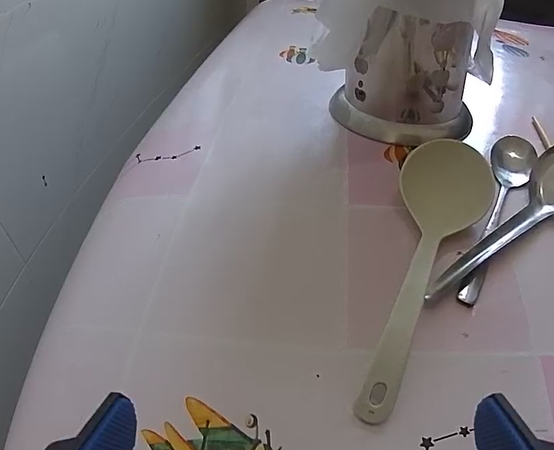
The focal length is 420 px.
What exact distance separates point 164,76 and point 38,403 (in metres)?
0.778

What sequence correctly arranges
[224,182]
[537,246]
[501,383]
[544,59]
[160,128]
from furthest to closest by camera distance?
1. [544,59]
2. [160,128]
3. [224,182]
4. [537,246]
5. [501,383]

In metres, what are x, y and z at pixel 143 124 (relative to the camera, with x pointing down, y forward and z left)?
(-0.199, 0.770, 0.257)

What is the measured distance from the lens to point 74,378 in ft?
0.584

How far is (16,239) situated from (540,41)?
31.52 inches

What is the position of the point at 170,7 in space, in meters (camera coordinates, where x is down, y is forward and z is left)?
(-0.469, 0.794, 0.228)

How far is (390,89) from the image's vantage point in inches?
11.29

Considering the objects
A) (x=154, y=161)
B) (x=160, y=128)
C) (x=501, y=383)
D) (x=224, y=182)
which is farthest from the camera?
(x=160, y=128)

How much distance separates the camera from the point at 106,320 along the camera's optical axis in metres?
0.201

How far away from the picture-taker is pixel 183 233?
244mm

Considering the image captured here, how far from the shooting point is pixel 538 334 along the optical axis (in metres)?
0.177

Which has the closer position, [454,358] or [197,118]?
[454,358]

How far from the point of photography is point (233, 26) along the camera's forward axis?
118.3 cm

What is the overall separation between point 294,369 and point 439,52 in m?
0.227

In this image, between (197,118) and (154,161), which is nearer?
(154,161)

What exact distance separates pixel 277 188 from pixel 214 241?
58 mm

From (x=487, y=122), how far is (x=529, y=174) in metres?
0.087

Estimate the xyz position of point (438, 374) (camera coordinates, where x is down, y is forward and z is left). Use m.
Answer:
(0.065, 0.169, -0.072)

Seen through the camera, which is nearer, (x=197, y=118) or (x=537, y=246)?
(x=537, y=246)

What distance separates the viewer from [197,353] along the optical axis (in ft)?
0.609

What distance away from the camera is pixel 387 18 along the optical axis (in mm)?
252

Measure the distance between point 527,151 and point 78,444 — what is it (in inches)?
12.22

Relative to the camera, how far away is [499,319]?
18.6 centimetres
